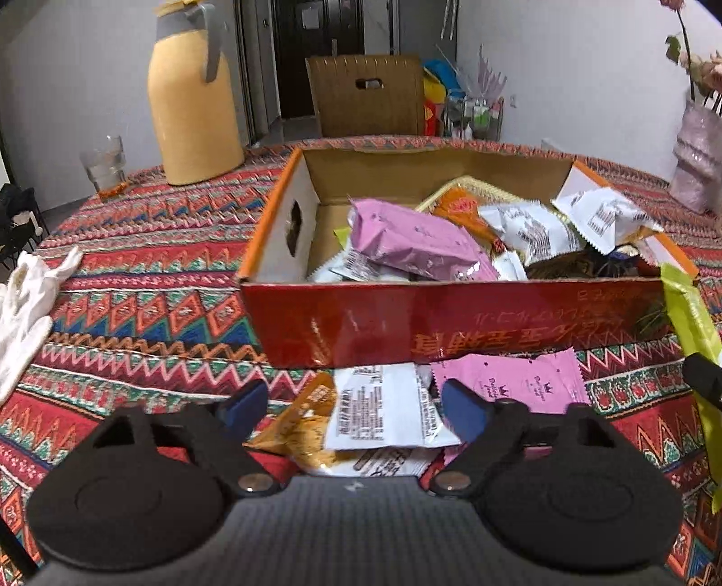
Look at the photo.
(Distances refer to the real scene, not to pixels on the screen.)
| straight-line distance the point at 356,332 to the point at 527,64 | 1.85 metres. |
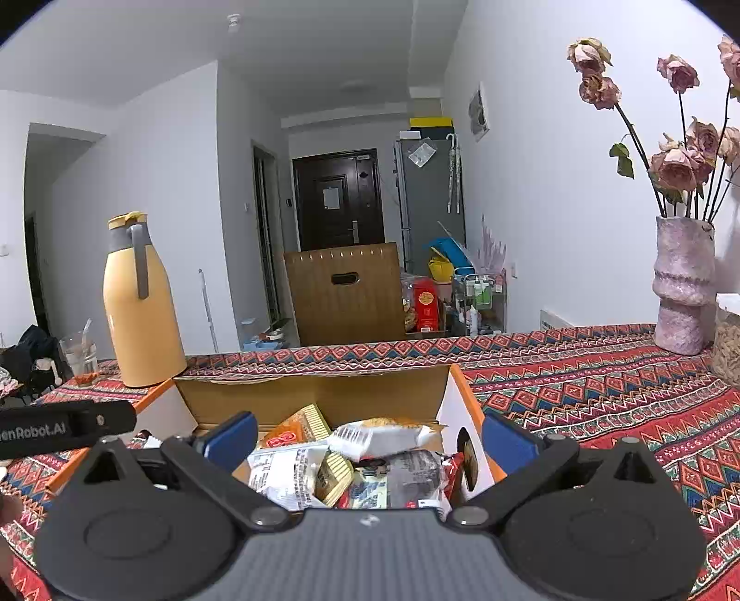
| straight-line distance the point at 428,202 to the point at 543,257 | 1.69 metres. |
